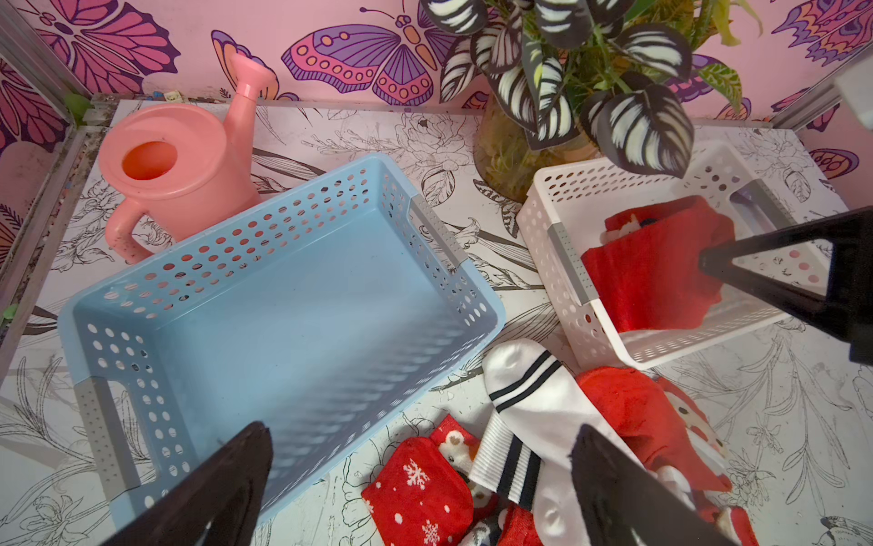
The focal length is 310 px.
1. Does dragging the grey strip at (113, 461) leftward take it away from the middle of the image?
yes
2. If this picture were projected onto a translucent screen, which side would the grey strip be on for someone watching from behind it: right or left?
right
